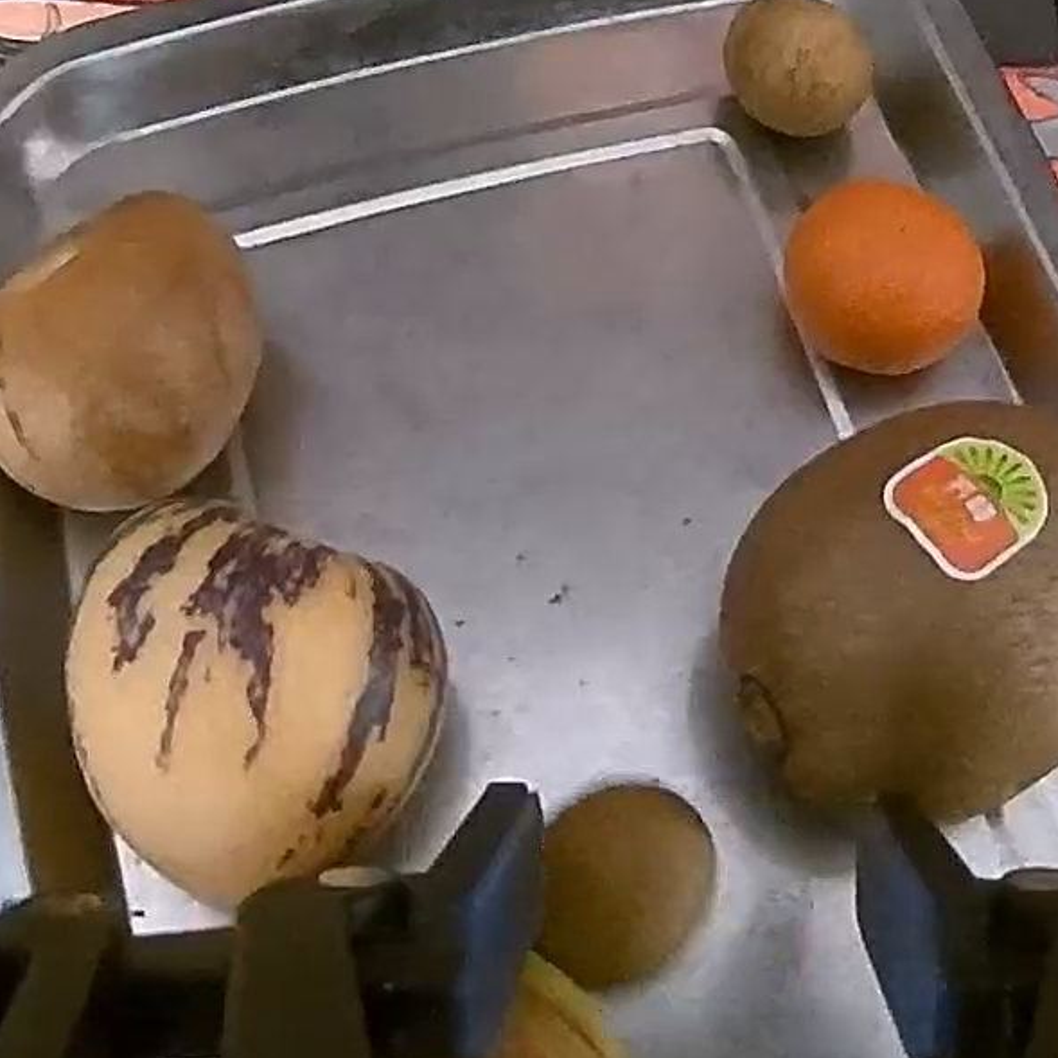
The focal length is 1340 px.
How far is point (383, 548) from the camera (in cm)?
21.1
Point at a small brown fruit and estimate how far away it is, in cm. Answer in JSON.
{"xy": [627, 884], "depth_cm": 17.4}
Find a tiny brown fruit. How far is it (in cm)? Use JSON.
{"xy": [798, 67], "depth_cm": 23.4}
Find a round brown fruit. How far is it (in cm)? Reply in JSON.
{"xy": [115, 354], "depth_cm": 17.7}
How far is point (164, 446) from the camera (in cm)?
18.4
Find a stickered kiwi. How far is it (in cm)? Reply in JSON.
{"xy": [933, 615], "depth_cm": 16.7}
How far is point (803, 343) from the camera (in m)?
0.237
